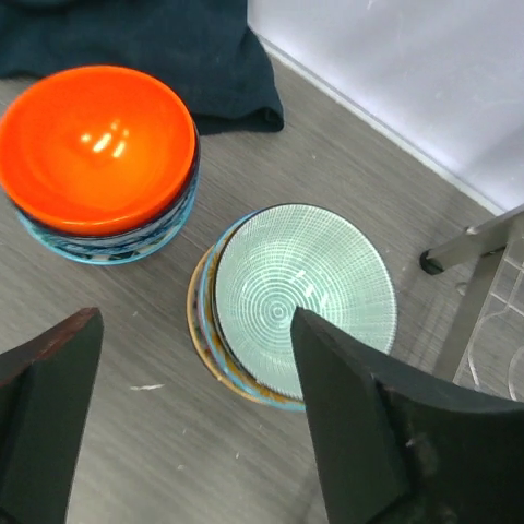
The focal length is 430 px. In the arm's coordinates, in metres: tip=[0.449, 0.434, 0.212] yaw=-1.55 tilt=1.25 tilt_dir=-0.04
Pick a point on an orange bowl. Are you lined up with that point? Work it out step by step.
Orange bowl: at (94, 146)
Where the gripper would land if lowered straight down: (157, 379)
Offset right in the picture ≈ -0.050 m
Offset up in the picture ≈ 0.127 m
Picture right, in the arm's axes = (cos(yaw), sin(yaw)) = (cos(-1.55), sin(-1.55)) = (0.021, -1.000)
Picture up, in the arm's axes = (-sin(yaw), cos(yaw)) = (1.000, 0.021)
Move = offset right * picture right + offset up * picture up = -0.050 * (0.021, -1.000) + 0.127 * (1.000, 0.021) = (0.126, 0.053) m
Target = tip + move = (0.449, 0.434) + (0.126, 0.053) = (0.575, 0.487) m
Length of the move = sqrt(0.126^2 + 0.053^2) = 0.137 m
Lined up (within 0.02 m)? 0.137 >= 0.02, so no
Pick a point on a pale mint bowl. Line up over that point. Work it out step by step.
Pale mint bowl: at (296, 255)
Where the gripper would land if lowered straight down: (157, 379)
Offset right in the picture ≈ 0.085 m
Offset up in the picture ≈ 0.072 m
Picture right, in the arm's axes = (cos(yaw), sin(yaw)) = (cos(-1.55), sin(-1.55)) = (0.021, -1.000)
Picture up, in the arm's axes = (-sin(yaw), cos(yaw)) = (1.000, 0.021)
Move = offset right * picture right + offset up * picture up = 0.085 * (0.021, -1.000) + 0.072 * (1.000, 0.021) = (0.074, -0.083) m
Target = tip + move = (0.449, 0.434) + (0.074, -0.083) = (0.523, 0.351) m
Length of the move = sqrt(0.074^2 + (-0.083)^2) = 0.111 m
Lined up already (within 0.02 m)? 0.111 >= 0.02, so no
